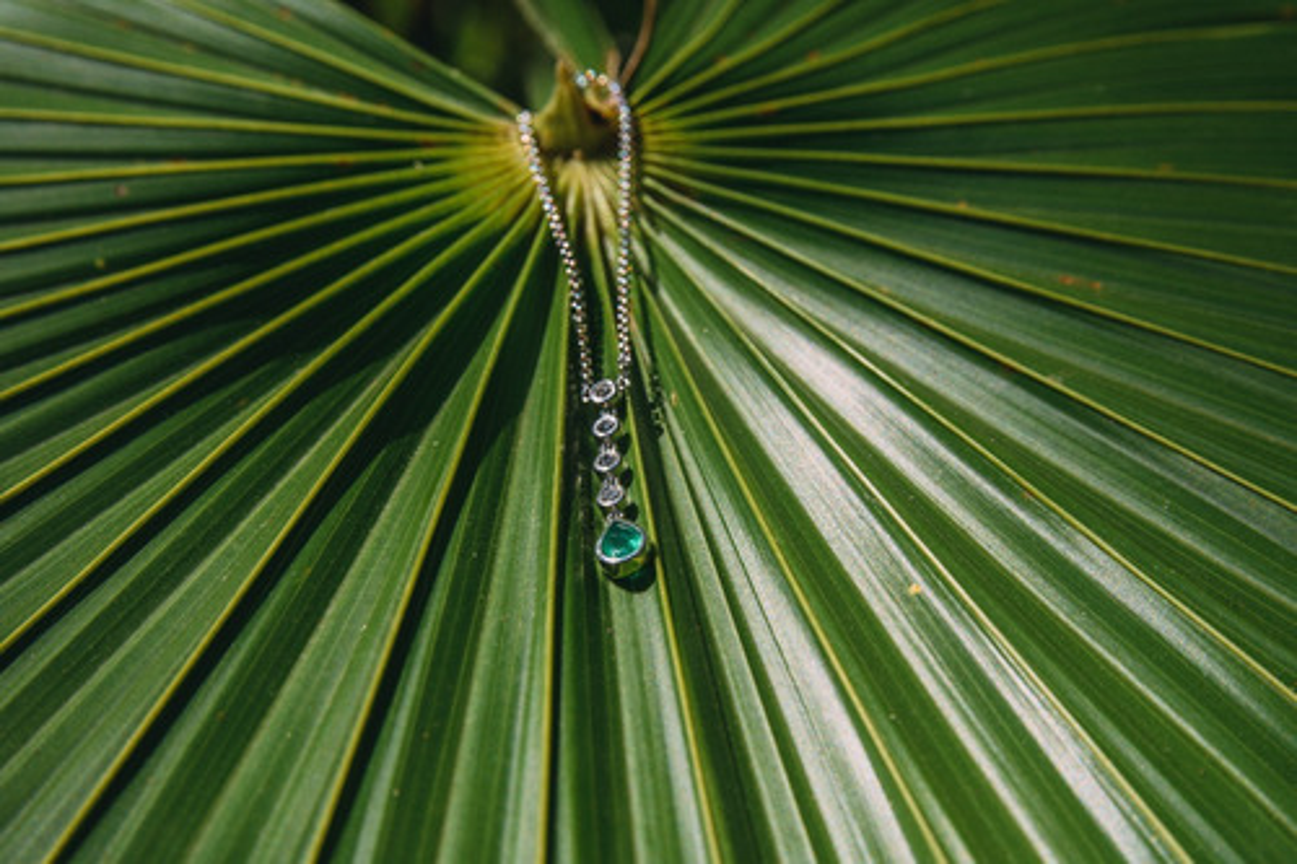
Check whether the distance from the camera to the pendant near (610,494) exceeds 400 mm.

Nope.

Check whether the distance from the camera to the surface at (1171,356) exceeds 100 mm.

Yep.

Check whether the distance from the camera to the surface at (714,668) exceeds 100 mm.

Yep.

